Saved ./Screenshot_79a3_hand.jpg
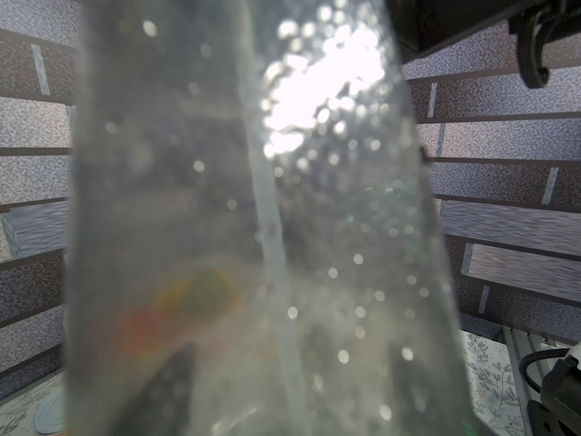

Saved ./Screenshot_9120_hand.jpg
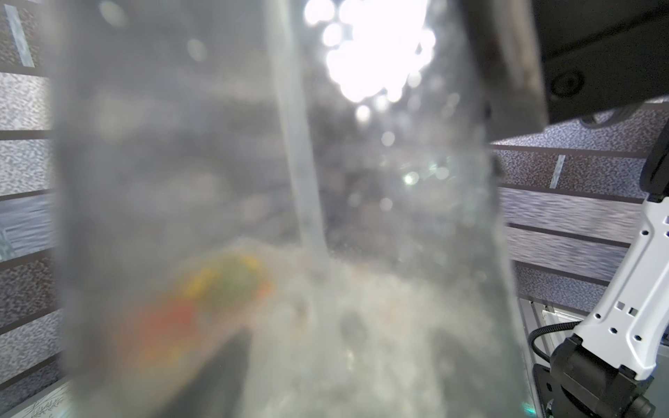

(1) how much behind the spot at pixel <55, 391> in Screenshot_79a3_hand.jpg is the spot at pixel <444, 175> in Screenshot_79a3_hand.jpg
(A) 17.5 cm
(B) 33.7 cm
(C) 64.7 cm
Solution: (A)
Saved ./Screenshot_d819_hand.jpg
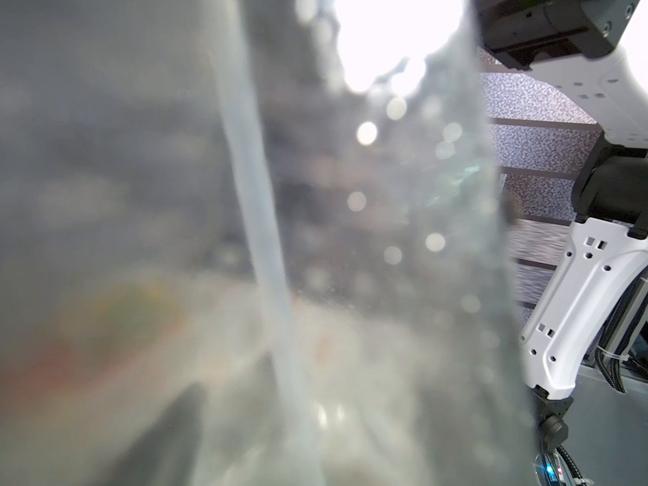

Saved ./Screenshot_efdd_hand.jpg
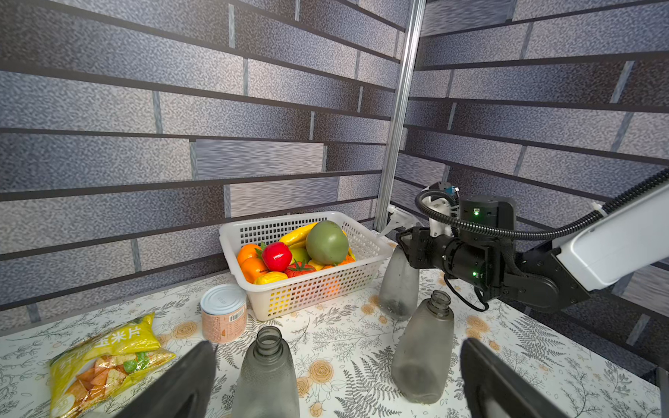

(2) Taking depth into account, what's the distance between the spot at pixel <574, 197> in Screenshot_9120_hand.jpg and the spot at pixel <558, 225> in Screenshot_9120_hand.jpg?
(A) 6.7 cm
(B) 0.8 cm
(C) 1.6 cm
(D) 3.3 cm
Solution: (A)
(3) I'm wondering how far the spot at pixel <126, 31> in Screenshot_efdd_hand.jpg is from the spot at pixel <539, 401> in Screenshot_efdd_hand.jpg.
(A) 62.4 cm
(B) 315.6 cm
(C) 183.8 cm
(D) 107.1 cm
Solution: (A)
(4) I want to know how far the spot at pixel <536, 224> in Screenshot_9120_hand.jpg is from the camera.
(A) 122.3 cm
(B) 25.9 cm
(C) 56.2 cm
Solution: (C)
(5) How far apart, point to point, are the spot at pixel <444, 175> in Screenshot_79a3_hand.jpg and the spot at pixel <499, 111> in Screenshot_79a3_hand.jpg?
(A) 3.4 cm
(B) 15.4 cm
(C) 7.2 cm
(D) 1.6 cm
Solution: (B)
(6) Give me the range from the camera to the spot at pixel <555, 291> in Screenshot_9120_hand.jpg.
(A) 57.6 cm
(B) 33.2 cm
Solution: (A)
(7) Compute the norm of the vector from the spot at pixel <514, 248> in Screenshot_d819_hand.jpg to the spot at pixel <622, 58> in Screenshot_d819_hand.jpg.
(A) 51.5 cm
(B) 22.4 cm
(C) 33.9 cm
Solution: (A)
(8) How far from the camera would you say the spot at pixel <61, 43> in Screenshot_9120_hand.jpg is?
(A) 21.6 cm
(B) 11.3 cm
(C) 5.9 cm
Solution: (B)
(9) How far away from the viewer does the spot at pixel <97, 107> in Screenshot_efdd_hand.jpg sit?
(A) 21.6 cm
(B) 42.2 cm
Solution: (B)
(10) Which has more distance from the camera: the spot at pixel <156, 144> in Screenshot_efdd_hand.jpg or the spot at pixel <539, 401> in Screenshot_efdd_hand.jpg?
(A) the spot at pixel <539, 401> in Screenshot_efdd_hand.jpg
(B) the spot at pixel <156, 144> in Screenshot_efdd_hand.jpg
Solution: (B)
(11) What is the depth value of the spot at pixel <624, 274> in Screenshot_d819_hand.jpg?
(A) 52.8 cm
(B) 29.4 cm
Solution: (B)
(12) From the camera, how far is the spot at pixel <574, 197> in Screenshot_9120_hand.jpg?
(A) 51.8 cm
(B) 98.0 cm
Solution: (A)
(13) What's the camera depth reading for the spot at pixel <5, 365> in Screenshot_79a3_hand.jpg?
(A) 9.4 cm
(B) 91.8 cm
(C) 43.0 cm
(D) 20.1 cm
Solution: (C)
